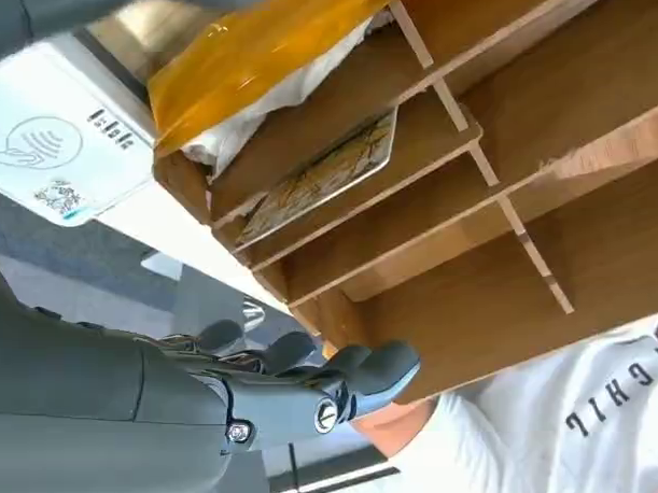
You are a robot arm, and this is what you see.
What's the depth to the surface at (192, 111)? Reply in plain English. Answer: The camera is 17.1 cm from the surface at (192, 111).
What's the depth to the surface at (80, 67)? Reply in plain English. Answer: The camera is 17.9 cm from the surface at (80, 67).
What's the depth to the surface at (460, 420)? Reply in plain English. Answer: The camera is 65.5 cm from the surface at (460, 420).
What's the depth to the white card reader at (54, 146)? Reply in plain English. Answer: The camera is 20.0 cm from the white card reader at (54, 146).
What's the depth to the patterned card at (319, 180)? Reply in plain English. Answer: The camera is 16.0 cm from the patterned card at (319, 180).
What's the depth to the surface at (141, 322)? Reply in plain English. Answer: The camera is 190.8 cm from the surface at (141, 322).
